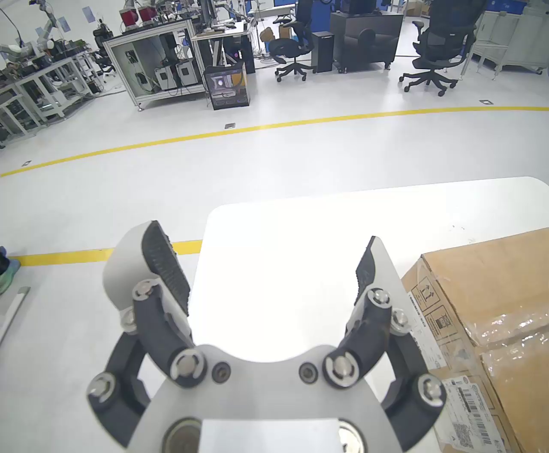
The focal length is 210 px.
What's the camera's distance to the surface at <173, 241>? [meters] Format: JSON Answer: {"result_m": 1.328}
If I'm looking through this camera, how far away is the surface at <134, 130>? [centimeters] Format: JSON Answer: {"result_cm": 246.4}
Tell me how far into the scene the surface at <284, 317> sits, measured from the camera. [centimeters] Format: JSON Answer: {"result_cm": 38.5}
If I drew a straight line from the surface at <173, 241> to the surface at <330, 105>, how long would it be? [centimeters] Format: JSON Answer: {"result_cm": 224.6}
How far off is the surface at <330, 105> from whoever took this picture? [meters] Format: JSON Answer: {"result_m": 2.317}
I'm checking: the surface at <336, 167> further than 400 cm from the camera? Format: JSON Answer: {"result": false}
